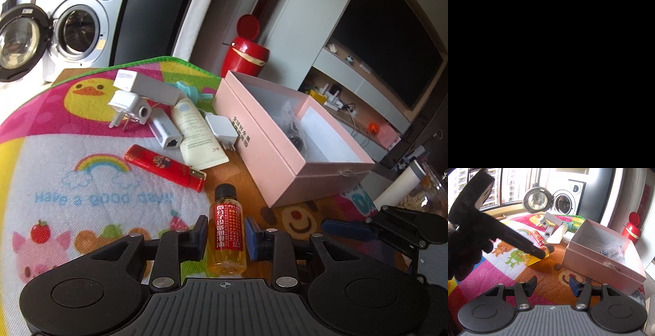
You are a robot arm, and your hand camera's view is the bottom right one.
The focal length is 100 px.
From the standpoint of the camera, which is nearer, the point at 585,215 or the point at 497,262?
the point at 497,262

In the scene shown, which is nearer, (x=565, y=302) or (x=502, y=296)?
(x=502, y=296)

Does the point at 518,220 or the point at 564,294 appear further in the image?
the point at 518,220

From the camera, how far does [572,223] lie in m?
0.344

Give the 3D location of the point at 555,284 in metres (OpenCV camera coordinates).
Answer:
(0.004, 0.057, 0.185)

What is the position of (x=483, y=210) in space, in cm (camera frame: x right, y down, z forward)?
(-139.0, -90.7, 141.1)

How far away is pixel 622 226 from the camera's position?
1052 mm

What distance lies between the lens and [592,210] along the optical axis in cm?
108.5

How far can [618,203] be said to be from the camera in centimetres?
93.5

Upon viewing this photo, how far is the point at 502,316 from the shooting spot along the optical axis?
0.042 m

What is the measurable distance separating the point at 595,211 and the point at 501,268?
1.247m

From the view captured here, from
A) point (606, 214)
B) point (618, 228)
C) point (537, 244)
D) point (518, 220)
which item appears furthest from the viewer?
point (618, 228)

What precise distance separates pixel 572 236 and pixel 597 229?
10.9cm

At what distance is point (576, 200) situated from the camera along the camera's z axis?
1.169 metres

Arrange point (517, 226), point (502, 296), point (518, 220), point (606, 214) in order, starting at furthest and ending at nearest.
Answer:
point (606, 214), point (518, 220), point (517, 226), point (502, 296)

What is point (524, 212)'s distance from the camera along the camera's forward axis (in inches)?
79.21

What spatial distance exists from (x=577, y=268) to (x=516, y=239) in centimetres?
14.2

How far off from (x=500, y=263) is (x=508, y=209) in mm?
2051

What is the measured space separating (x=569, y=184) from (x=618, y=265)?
4.690 feet

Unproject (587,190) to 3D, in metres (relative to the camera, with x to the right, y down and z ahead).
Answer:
(0.456, -0.848, 0.991)

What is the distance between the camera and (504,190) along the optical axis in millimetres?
1552

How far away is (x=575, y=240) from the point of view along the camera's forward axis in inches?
9.27

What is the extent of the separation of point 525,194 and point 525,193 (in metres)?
0.034
